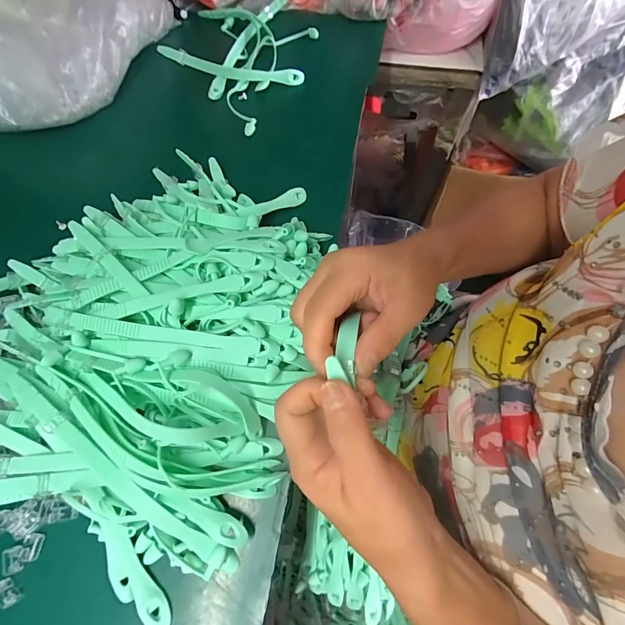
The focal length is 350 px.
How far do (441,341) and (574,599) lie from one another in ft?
0.735

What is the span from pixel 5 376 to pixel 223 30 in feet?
1.740

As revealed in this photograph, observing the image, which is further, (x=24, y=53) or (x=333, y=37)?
(x=333, y=37)

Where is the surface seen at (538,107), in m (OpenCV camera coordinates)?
(0.422, -0.383, 0.657)

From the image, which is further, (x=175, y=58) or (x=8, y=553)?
(x=175, y=58)

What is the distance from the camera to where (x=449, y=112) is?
0.656 metres

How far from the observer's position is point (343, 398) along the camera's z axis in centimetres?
18.1

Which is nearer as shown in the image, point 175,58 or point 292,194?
point 292,194

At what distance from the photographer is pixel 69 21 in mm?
394

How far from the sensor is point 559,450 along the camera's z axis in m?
0.199

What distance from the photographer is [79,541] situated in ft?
0.854

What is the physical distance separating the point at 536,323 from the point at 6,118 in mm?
570

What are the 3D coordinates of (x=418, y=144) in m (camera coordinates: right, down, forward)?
(0.399, -0.632, 1.323)

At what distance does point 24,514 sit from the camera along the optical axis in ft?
0.868

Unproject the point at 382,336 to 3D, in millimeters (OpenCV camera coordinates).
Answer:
(41, 14, 207)

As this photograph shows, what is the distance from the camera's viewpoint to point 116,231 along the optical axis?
0.333 meters

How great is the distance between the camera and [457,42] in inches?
23.03

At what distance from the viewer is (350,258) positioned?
0.206 meters

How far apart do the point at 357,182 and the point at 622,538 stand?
1146mm

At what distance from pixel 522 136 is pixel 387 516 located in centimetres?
82.6

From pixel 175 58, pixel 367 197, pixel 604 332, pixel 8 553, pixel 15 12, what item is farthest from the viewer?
pixel 367 197

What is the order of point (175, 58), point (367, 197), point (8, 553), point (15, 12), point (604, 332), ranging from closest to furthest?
point (604, 332), point (8, 553), point (15, 12), point (175, 58), point (367, 197)

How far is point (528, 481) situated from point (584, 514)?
0.043m
